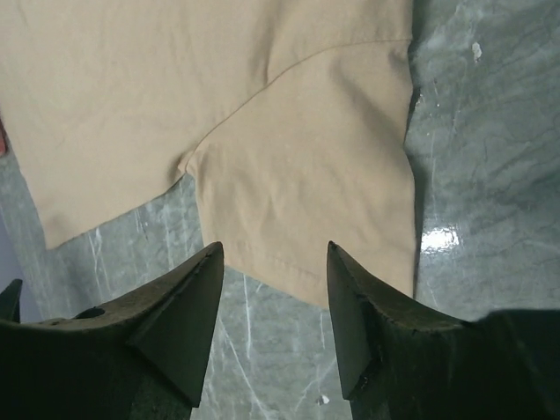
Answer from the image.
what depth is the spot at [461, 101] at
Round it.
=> Roughly 0.17 m.
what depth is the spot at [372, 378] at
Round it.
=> Roughly 0.07 m.
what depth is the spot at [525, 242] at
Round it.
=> Roughly 0.17 m.
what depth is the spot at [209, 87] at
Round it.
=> Roughly 0.27 m.
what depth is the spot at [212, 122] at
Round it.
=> Roughly 0.27 m.
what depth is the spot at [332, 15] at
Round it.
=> Roughly 0.19 m.
